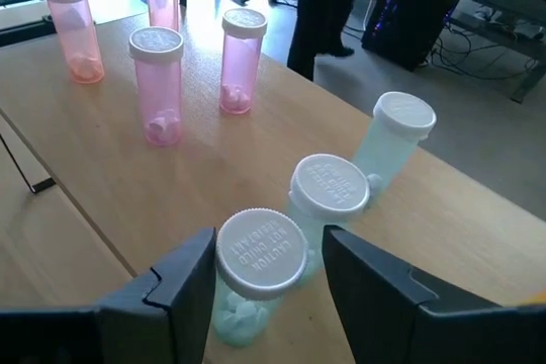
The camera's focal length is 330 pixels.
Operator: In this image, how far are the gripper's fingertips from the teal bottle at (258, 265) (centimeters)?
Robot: about 2.2 cm
